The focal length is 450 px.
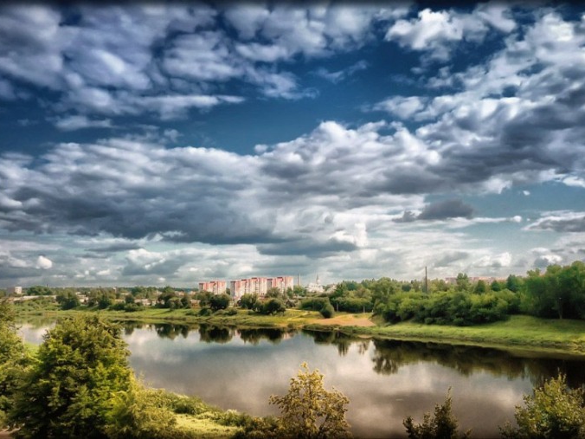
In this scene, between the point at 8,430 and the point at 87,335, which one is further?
the point at 8,430

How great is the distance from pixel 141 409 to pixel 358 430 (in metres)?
13.0

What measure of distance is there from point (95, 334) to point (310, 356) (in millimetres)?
38614

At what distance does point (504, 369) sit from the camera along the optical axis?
41855 millimetres

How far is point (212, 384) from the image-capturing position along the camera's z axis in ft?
134

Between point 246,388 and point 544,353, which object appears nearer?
point 246,388

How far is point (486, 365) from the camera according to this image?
145 feet

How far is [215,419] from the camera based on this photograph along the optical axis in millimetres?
25820

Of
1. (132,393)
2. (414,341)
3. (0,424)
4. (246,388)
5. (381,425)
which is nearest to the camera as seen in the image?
(132,393)

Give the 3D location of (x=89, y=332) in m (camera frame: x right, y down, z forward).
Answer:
(-8.85, 4.95, 20.69)

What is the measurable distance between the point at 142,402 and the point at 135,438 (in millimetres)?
1292

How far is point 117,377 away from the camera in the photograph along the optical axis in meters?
20.7

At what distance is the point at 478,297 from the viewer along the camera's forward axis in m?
71.3

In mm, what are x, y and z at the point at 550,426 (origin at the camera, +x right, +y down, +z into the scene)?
(8051, 6453, 13548)

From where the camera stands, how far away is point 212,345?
69.3 metres

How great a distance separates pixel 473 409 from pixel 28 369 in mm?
25365

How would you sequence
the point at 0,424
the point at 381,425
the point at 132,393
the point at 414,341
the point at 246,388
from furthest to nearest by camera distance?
1. the point at 414,341
2. the point at 246,388
3. the point at 381,425
4. the point at 0,424
5. the point at 132,393

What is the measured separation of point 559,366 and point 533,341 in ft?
50.6

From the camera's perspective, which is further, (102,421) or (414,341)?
(414,341)

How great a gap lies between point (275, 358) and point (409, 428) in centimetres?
4146

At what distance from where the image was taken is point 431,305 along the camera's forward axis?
77616 mm

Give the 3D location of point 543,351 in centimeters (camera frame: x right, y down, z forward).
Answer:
(2882, 1520, 4989)

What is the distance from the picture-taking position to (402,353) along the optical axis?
55.1m
